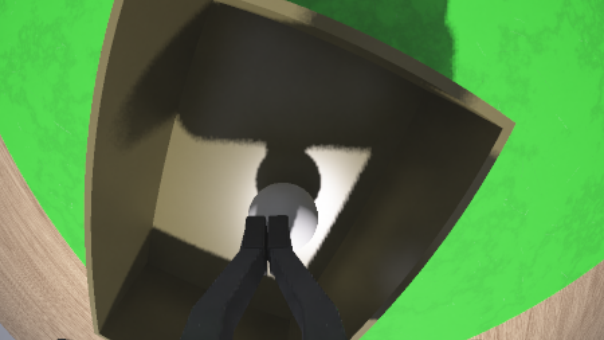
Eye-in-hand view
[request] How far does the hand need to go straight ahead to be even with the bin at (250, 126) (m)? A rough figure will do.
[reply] ~0.05 m
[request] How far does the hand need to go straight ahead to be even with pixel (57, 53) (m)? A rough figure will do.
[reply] ~0.09 m
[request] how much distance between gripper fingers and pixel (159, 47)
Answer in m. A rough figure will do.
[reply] ~0.10 m
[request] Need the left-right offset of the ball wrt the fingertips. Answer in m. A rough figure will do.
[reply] 0.01 m right
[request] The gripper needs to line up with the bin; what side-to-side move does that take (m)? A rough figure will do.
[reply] 0.01 m left
